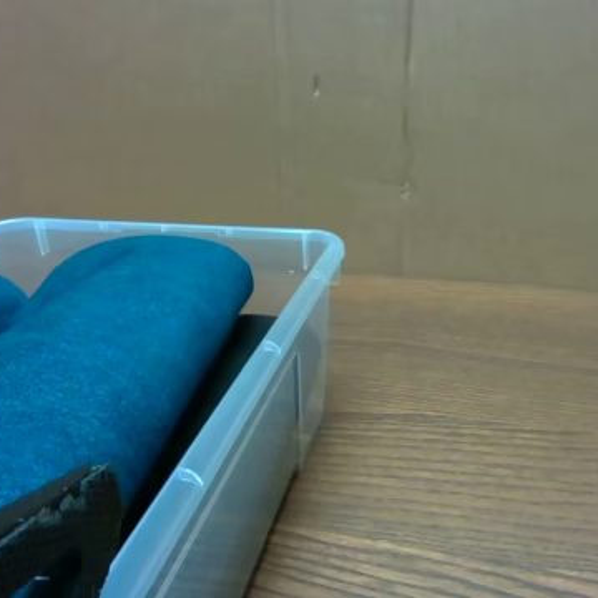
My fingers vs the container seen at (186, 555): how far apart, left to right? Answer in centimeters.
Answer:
left: 5.8 centimeters
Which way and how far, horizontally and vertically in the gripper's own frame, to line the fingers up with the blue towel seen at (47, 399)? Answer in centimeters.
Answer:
left: 12.3 centimeters / down: 4.9 centimeters
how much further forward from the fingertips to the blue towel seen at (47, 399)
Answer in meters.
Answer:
0.097 meters
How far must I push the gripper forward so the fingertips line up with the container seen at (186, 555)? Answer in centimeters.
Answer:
4.8 centimeters
